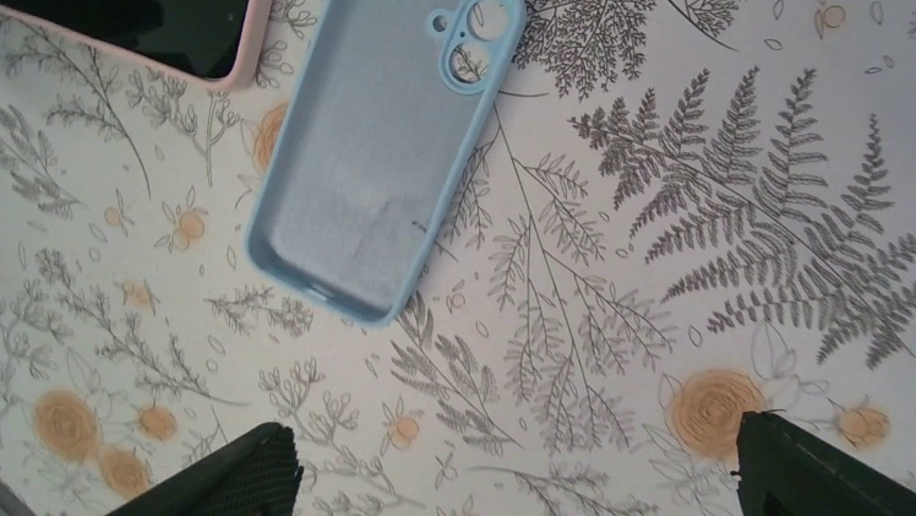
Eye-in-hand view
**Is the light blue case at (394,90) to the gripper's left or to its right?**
left

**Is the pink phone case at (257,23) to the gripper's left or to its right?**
left

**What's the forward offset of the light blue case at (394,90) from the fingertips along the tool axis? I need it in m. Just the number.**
0.154

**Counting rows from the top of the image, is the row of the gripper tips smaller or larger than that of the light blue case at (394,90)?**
larger

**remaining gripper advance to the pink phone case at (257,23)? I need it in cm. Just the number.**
16.0

